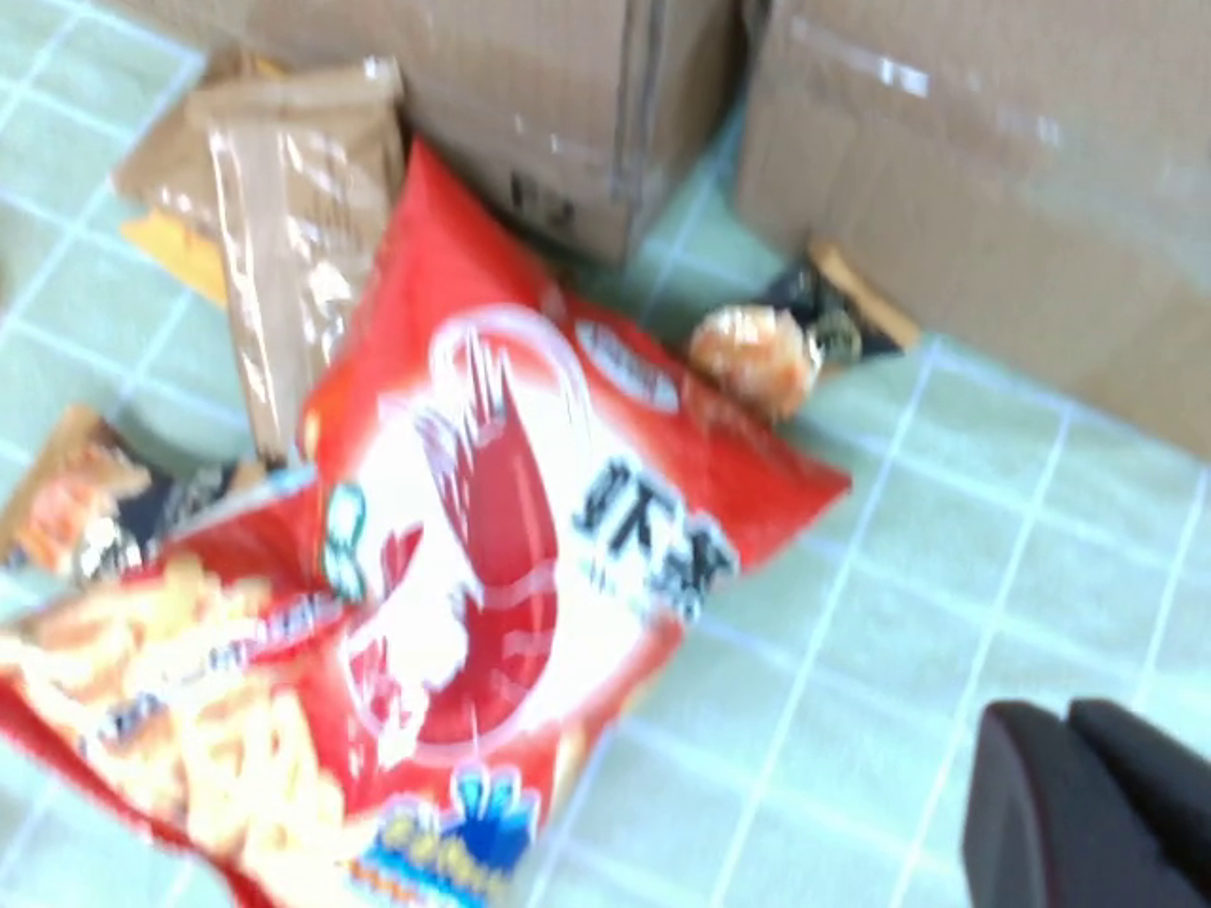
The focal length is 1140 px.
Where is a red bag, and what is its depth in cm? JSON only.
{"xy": [532, 500], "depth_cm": 29.5}
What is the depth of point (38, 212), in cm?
41.2
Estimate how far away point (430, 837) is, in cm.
29.1
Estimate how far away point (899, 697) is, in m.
0.36
